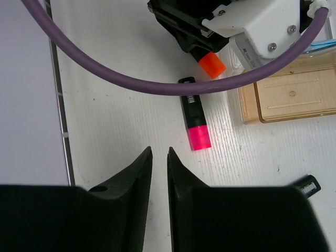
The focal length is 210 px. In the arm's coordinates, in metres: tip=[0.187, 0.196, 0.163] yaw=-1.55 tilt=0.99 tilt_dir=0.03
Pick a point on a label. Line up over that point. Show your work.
Label: pixel (309, 185)
Going straight down, the gripper lands at: (166, 151)
Gap right in the picture ≈ 0.195 m
Gap up in the picture ≈ -0.046 m
Picture right, in the arm's axes = (cos(yaw), sin(yaw)) = (cos(-1.55), sin(-1.55)) = (0.021, -1.000)
Picture up, in the arm's axes = (-sin(yaw), cos(yaw)) = (1.000, 0.021)
Move = gap right × picture right + gap up × picture up = 0.195 × (0.021, -1.000) + (-0.046) × (1.000, 0.021) = (-0.042, -0.196) m
Target = tip + move = (0.187, 0.196) + (-0.042, -0.196) = (0.145, 0.000) m
Length of the move = √((-0.042)² + (-0.196)²) = 0.200 m
Lined up already (within 0.02 m)? 0.200 ≥ 0.02, so no
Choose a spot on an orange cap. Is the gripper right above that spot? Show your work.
Orange cap: pixel (212, 64)
Going straight down, the gripper lands at: (166, 151)
Gap right in the picture ≈ 0.062 m
Gap up in the picture ≈ 0.117 m
Picture right, in the arm's axes = (cos(yaw), sin(yaw)) = (cos(-1.55), sin(-1.55)) = (0.021, -1.000)
Picture up, in the arm's axes = (-sin(yaw), cos(yaw)) = (1.000, 0.021)
Move = gap right × picture right + gap up × picture up = 0.062 × (0.021, -1.000) + 0.117 × (1.000, 0.021) = (0.118, -0.060) m
Target = tip + move = (0.187, 0.196) + (0.118, -0.060) = (0.305, 0.136) m
Length of the move = √(0.118² + (-0.060)²) = 0.132 m
Lined up (within 0.02 m)? 0.132 ≥ 0.02, so no
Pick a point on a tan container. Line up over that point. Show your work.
Tan container: pixel (294, 94)
Going straight down, the gripper lands at: (166, 151)
Gap right in the picture ≈ 0.187 m
Gap up in the picture ≈ 0.083 m
Picture right, in the arm's axes = (cos(yaw), sin(yaw)) = (cos(-1.55), sin(-1.55)) = (0.021, -1.000)
Picture up, in the arm's axes = (-sin(yaw), cos(yaw)) = (1.000, 0.021)
Move = gap right × picture right + gap up × picture up = 0.187 × (0.021, -1.000) + 0.083 × (1.000, 0.021) = (0.087, -0.185) m
Target = tip + move = (0.187, 0.196) + (0.087, -0.185) = (0.274, 0.011) m
Length of the move = √(0.087² + (-0.185)²) = 0.204 m
Lined up already (within 0.02 m)? 0.204 ≥ 0.02, so no
